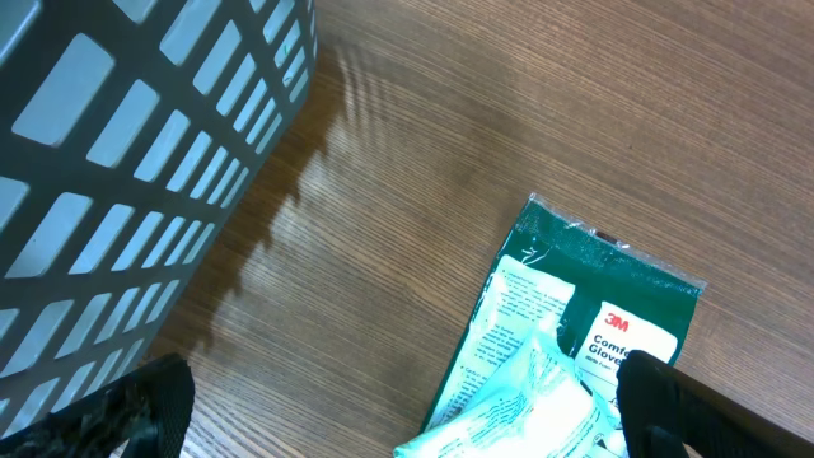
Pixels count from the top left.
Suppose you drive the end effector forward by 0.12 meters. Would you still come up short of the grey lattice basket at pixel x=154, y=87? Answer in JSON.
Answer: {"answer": false}
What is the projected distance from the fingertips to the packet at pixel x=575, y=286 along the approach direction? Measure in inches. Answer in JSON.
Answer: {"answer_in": 6.2}
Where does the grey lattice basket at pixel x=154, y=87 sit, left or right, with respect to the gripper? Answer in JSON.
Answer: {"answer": "left"}
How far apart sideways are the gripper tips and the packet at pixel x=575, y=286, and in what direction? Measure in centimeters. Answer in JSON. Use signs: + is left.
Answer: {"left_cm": -11.0}
